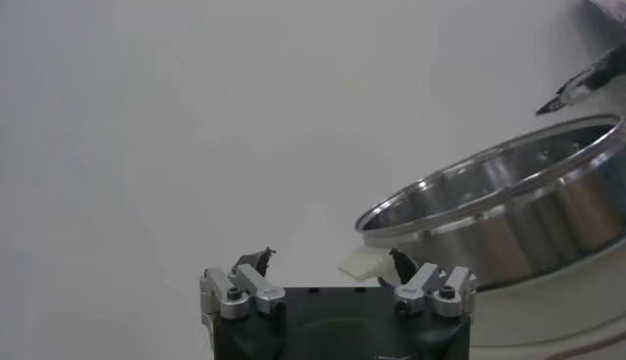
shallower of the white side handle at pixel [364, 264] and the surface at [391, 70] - The white side handle at pixel [364, 264]
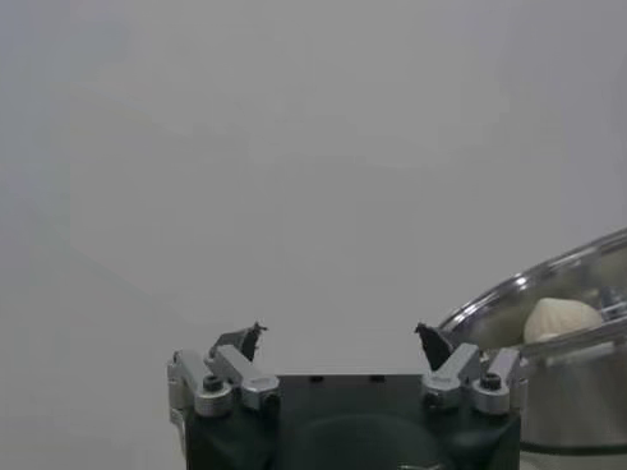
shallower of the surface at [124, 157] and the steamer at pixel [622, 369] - The steamer at pixel [622, 369]
